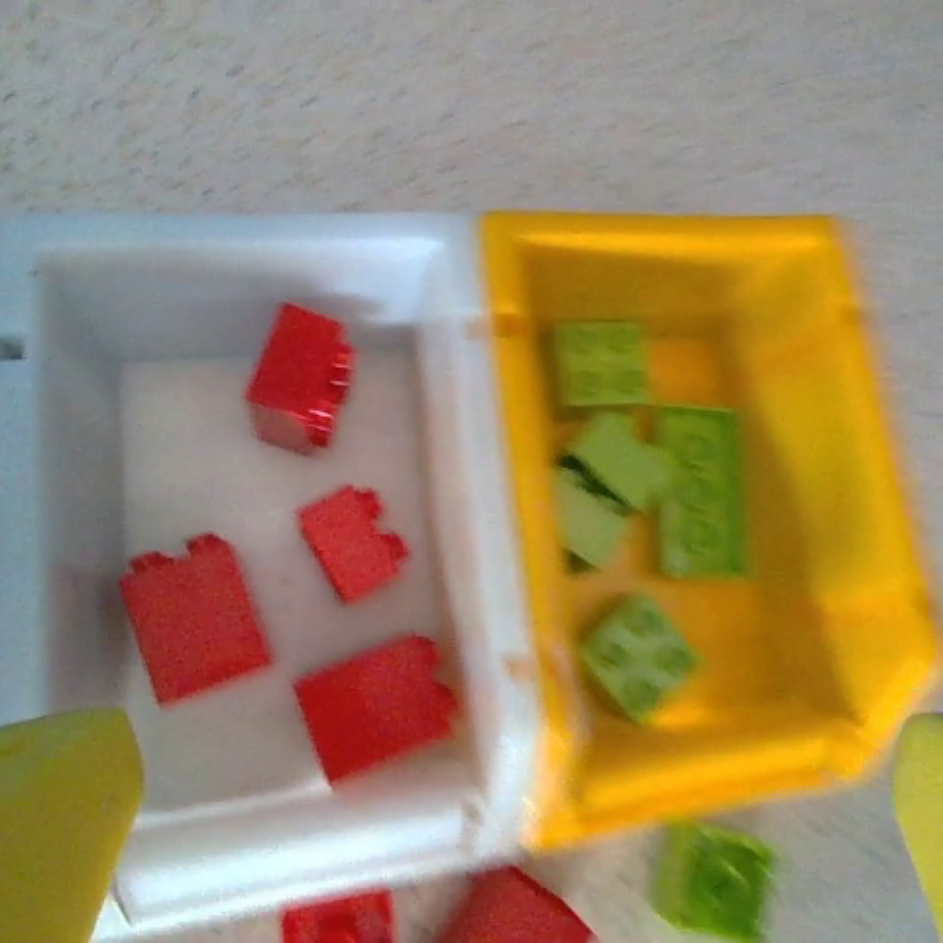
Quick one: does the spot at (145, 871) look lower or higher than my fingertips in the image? lower
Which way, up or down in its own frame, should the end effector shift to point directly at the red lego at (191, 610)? down
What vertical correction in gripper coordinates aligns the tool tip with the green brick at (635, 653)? down: 9.6 cm
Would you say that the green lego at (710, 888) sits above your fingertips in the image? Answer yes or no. no
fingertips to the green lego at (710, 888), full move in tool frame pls right: 6.4 cm, down: 15.8 cm, forward: 9.0 cm
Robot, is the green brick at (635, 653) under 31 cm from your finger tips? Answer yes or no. yes
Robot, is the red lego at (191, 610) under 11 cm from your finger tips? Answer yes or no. no
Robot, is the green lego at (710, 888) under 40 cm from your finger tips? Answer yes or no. yes
